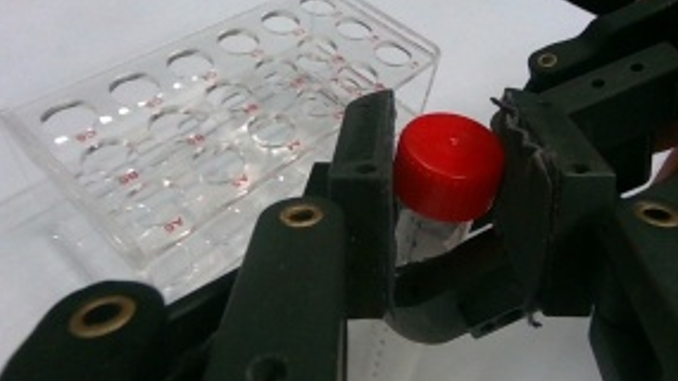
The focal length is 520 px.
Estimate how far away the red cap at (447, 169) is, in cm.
9.9
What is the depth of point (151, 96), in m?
0.191
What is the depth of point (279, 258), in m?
0.062
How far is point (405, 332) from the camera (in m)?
0.111
